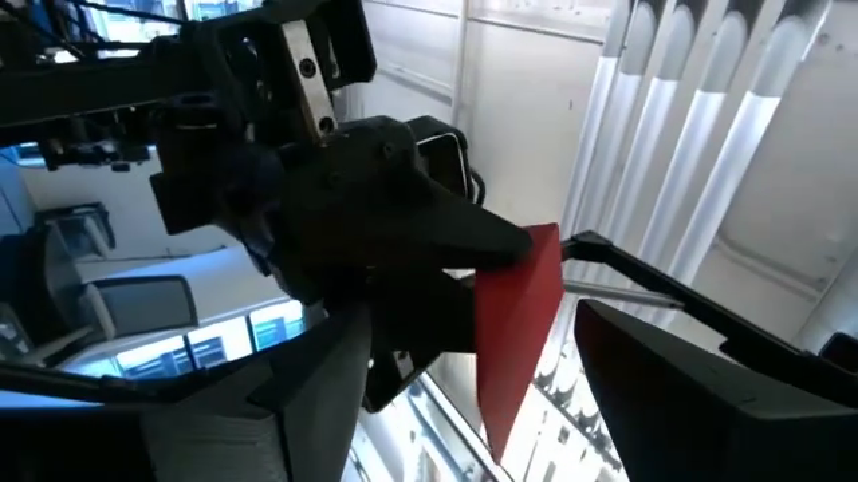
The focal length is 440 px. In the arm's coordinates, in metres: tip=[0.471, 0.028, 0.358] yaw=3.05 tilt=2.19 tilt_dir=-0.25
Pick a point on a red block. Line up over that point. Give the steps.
Red block: at (519, 289)
Spot straight below the gripper: (473, 321)
Offset right in the image ≈ -0.001 m
Offset up in the image ≈ -0.003 m
Image right, in the arm's axes = (cos(yaw), sin(yaw)) = (cos(3.05), sin(3.05)) = (-0.996, 0.091)
Image up, in the arm's axes = (-sin(yaw), cos(yaw)) = (-0.091, -0.996)
Move = offset right × image right + offset up × image up = -0.001 × (-0.996, 0.091) + (-0.003) × (-0.091, -0.996) = (0.001, 0.003) m
Goal = tip + move = (0.471, 0.028) + (0.001, 0.003) = (0.472, 0.031) m
Length of the move = √(0.001² + 0.003²) = 0.003 m
Lined up already (within 0.02 m)? 0.003 < 0.02, so yes
